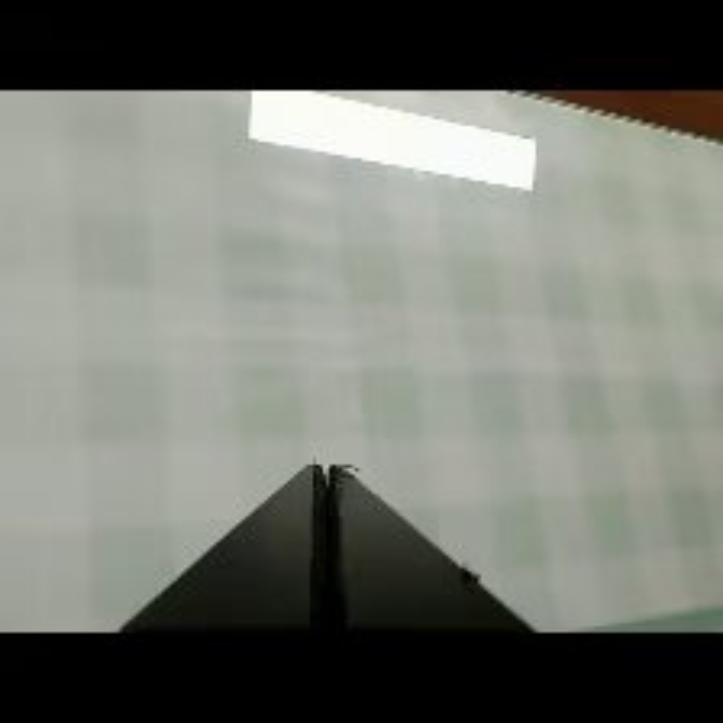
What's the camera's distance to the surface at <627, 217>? approx. 0.596 m
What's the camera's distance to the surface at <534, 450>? approx. 0.489 m
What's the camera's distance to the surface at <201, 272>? approx. 0.416 m
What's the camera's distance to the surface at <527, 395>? approx. 0.501 m
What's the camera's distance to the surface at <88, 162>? approx. 0.405 m
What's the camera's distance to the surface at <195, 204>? approx. 0.427 m
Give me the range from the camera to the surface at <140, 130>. approx. 0.424 m
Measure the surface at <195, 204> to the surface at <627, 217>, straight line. approx. 0.347 m
